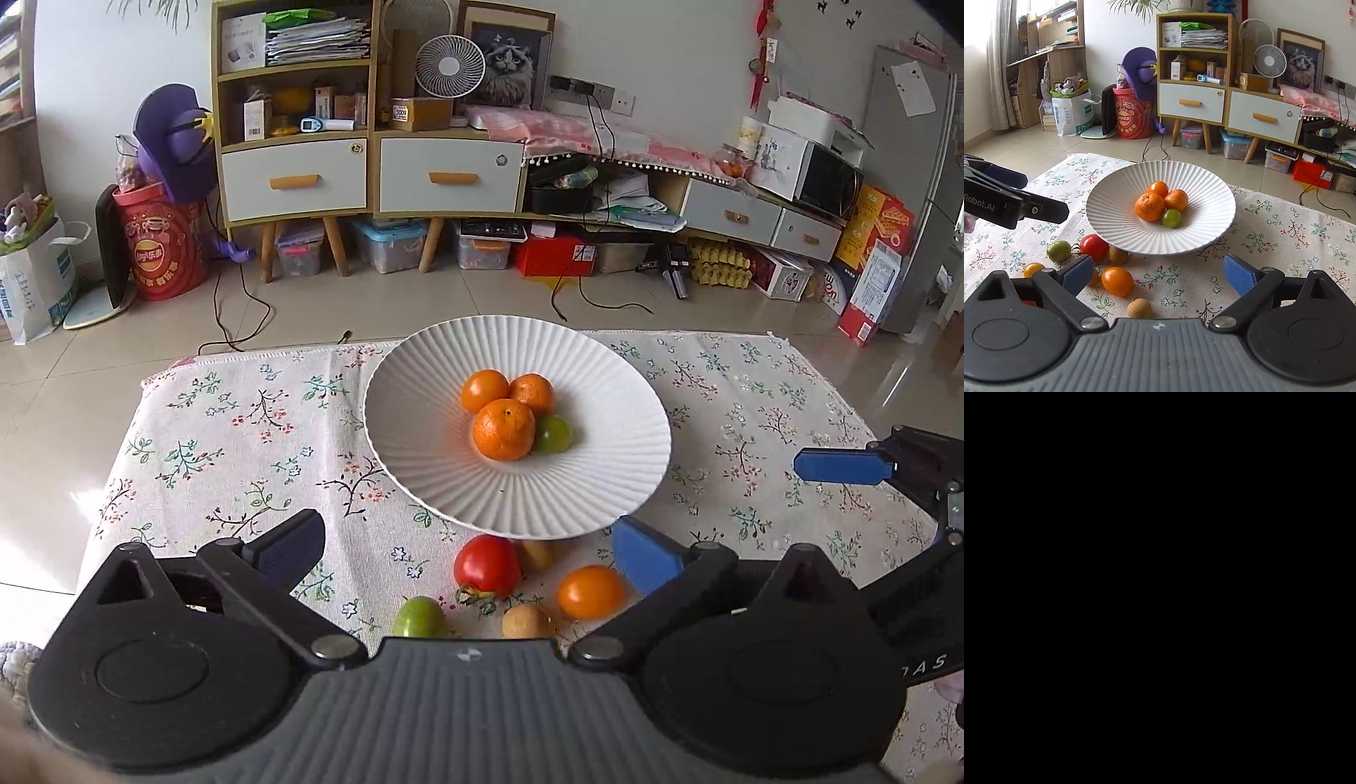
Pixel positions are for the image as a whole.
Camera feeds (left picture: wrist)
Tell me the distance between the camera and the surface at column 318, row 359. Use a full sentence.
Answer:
From the viewpoint of this photo, the surface at column 318, row 359 is 38 centimeters away.
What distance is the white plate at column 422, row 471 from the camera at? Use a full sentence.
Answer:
From the lens, the white plate at column 422, row 471 is about 27 centimeters away.
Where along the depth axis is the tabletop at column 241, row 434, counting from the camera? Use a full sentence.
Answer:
Looking through the camera, the tabletop at column 241, row 434 is about 31 centimeters away.
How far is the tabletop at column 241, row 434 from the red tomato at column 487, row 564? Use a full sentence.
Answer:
A straight line from the tabletop at column 241, row 434 to the red tomato at column 487, row 564 would be 21 centimeters long.
